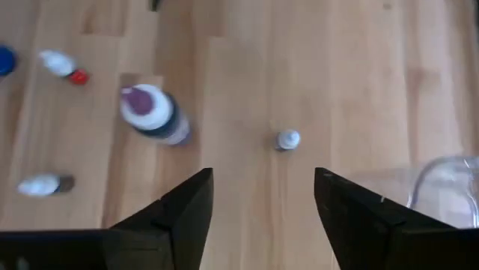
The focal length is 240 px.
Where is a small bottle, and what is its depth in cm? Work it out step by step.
Pixel: (152, 112)
Endpoints: (142, 133), (168, 94)
Span in pixels = sqrt((168 - 142)**2 + (133 - 94)**2) = 47 px
True span ~ 3.1 cm
Depth = focal length * true span / span in pixels = 240 * 3.1 / 47 = 15.8 cm
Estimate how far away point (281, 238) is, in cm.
23.6
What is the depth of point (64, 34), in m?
0.249
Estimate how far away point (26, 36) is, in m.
0.245
